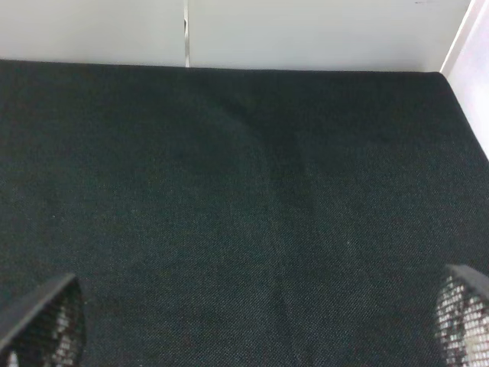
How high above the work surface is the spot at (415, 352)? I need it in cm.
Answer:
0.0 cm
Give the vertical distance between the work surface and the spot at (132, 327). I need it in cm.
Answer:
0.0 cm
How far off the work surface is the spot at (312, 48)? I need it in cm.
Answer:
2.8 cm
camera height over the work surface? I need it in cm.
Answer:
37.8 cm
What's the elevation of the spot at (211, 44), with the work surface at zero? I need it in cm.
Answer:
2.8 cm
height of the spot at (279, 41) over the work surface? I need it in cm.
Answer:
3.8 cm
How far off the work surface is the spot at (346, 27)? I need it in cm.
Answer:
6.1 cm
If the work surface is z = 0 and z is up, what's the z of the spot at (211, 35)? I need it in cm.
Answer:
4.2 cm
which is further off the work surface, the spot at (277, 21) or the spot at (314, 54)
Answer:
the spot at (277, 21)
